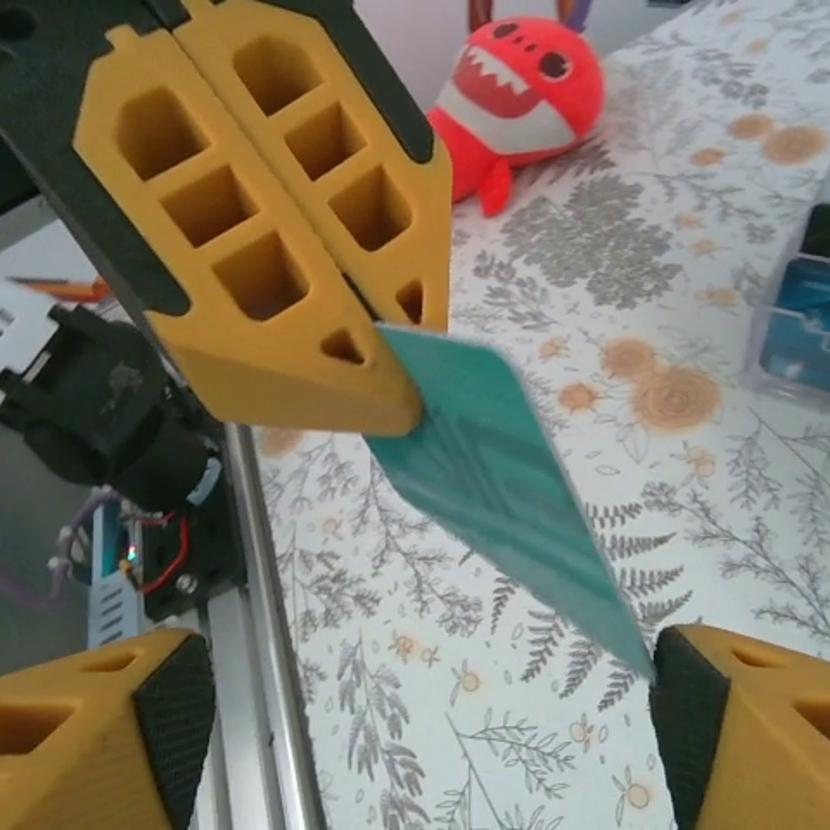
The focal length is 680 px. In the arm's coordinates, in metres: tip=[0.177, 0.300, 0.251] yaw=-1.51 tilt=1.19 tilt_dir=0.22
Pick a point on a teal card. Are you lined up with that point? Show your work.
Teal card: pixel (505, 486)
Spot straight below the gripper: below the picture
Offset right in the picture: about 0.014 m
Offset up in the picture: about 0.021 m
Picture right, in the arm's axes = (cos(yaw), sin(yaw)) = (cos(-1.51), sin(-1.51)) = (0.061, -0.998)
Picture up, in the arm's axes = (-sin(yaw), cos(yaw)) = (0.998, 0.061)
Move = offset right * picture right + offset up * picture up = 0.014 * (0.061, -0.998) + 0.021 * (0.998, 0.061) = (0.022, -0.013) m
Target = tip + move = (0.177, 0.300) + (0.022, -0.013) = (0.199, 0.287) m
Distance to move = sqrt(0.022^2 + (-0.013)^2) = 0.026 m
Lined up (within 0.02 m)? 0.026 >= 0.02, so no
